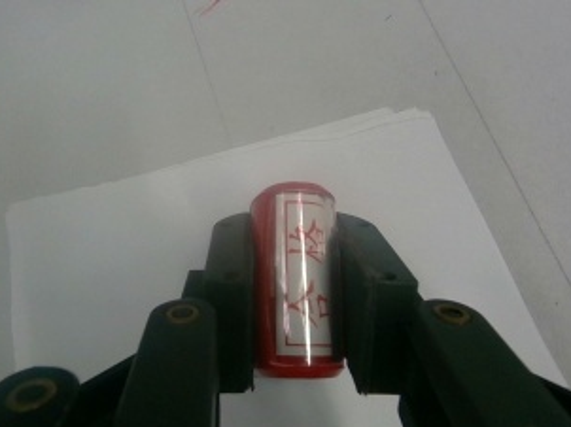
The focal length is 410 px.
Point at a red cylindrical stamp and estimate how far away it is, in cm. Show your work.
Position in the image: (292, 210)
Endpoints: (292, 183), (300, 376)
Span in the image = √((300 - 292)² + (376 - 183)²) = 193 px
Actual span ≈ 4.3 cm
Depth = focal length · actual span / span in the image = 410 · 4.3 / 193 = 9.1 cm
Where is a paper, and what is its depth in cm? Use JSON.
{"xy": [108, 240], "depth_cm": 13.1}
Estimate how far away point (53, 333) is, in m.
0.123
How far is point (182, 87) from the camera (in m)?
0.150
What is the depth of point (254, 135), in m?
0.145
